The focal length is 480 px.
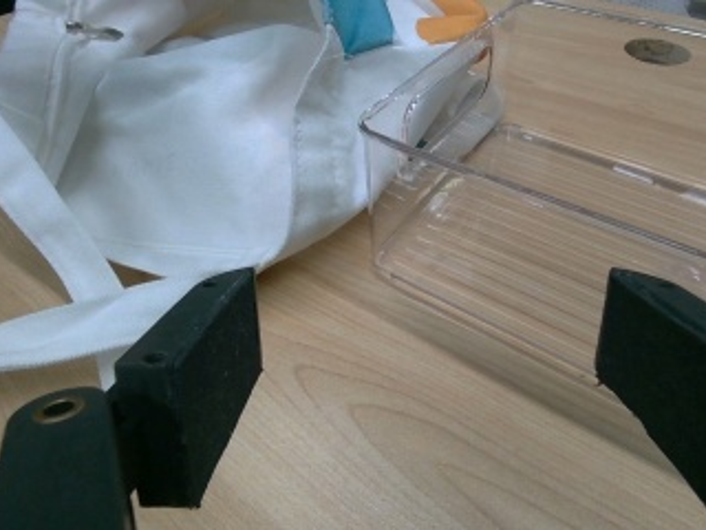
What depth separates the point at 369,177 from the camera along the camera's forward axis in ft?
0.62

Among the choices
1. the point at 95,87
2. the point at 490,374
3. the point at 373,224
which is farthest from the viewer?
the point at 95,87

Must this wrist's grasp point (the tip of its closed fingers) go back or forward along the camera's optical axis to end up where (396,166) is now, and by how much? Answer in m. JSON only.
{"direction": "forward", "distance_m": 0.074}

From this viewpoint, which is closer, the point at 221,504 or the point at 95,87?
the point at 221,504

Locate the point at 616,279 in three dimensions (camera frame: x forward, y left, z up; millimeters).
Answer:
(91, -52, -3)

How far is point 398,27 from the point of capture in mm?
234

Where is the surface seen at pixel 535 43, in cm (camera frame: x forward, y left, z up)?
(38.8, -15.2, 18.5)

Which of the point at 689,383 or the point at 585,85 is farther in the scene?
the point at 585,85

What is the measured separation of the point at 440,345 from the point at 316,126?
0.353ft

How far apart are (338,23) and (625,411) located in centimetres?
20.7

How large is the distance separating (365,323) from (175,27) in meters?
0.24

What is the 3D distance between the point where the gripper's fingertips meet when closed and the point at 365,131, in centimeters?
7.8

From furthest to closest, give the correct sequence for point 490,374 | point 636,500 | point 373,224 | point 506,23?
1. point 506,23
2. point 373,224
3. point 490,374
4. point 636,500

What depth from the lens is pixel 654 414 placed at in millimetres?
82

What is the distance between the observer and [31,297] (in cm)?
23.6

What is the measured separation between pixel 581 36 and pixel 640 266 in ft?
1.10

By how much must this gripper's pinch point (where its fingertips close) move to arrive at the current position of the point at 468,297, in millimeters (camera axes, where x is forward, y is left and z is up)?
(103, -36, -8)

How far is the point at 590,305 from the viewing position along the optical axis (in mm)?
206

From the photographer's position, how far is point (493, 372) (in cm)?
18.9

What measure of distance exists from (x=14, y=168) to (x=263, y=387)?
0.15 metres

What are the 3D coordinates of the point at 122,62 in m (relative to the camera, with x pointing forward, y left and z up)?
(0.279, 0.129, 0.114)

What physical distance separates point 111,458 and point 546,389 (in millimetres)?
165

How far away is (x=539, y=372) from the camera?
7.36 inches

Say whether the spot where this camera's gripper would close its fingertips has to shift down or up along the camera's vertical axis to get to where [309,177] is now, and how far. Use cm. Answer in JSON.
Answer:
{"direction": "up", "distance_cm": 4.4}

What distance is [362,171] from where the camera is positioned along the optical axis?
0.22 meters

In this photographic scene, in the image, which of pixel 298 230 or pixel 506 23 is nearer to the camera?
pixel 298 230

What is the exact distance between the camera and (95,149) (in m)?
0.29
